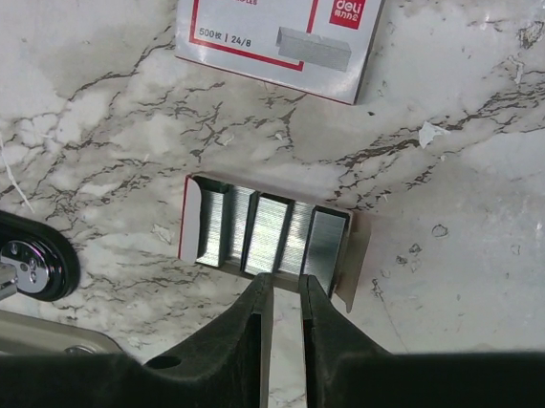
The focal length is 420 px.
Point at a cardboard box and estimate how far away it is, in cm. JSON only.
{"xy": [294, 42], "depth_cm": 14.0}
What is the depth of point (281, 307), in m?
0.189
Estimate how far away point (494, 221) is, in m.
0.154
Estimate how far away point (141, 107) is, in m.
0.173
